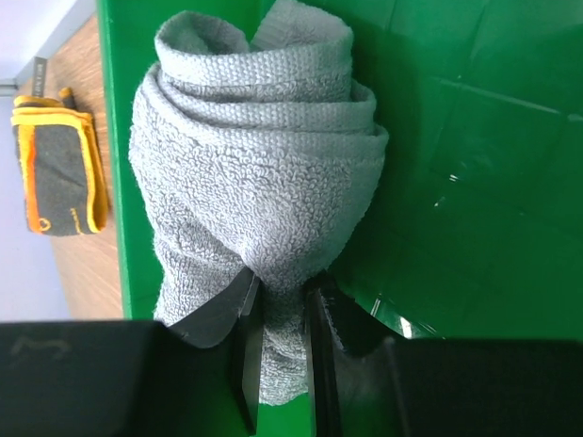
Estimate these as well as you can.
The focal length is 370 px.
Relative to pixel 364,378, pixel 518,271 is further back by 6.3 cm.
The range from the camera to pixel 155,153 is 10.1 cm.
Pixel 184,174 appears at a camera distance of 9.9 cm.
